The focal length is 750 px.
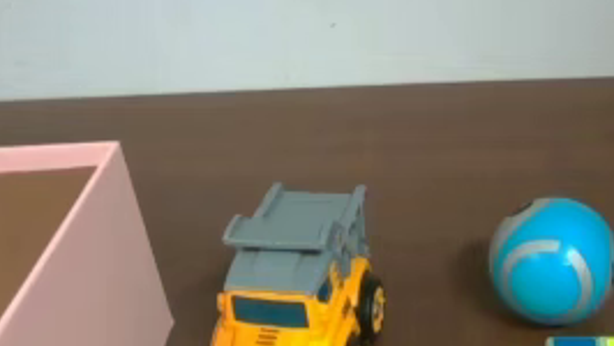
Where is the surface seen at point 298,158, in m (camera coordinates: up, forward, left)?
(0.009, 0.528, 0.004)

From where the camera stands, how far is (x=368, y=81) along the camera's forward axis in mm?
616

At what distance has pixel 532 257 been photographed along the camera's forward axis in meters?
0.323

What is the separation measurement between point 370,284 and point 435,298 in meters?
0.048

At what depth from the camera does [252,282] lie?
0.981 feet

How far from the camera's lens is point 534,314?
332 mm

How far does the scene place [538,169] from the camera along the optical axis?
47.7 cm

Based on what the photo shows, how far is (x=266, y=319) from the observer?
11.88 inches

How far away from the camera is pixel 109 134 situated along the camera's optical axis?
23.23 inches

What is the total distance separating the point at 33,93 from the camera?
66.8cm

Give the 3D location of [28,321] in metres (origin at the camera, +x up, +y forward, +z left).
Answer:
(-0.048, 0.245, 0.088)

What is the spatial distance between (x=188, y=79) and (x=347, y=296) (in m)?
0.362

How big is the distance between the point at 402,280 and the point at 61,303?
0.186m

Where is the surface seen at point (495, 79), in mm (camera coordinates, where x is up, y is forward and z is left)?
(74, 600, -152)

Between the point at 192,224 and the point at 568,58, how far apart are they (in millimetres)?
322

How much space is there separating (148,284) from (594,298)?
0.675ft

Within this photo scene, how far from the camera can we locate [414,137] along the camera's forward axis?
0.534m
